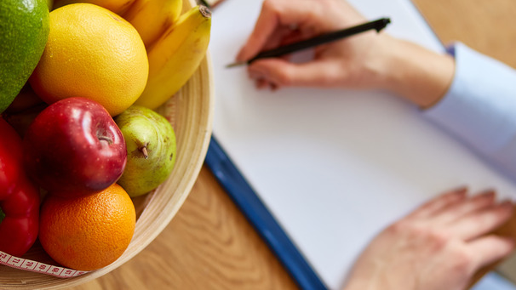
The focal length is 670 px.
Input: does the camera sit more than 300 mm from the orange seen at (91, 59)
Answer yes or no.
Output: yes
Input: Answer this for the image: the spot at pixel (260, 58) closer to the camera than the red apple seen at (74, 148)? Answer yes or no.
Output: no
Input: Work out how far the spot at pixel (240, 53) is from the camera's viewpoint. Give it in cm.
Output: Maybe 70.6 cm.
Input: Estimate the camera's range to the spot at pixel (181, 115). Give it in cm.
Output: Around 58.8 cm.
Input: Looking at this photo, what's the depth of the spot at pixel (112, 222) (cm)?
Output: I'd say 49.1 cm.
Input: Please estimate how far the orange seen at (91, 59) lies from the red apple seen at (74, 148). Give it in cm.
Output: approx 7.0 cm
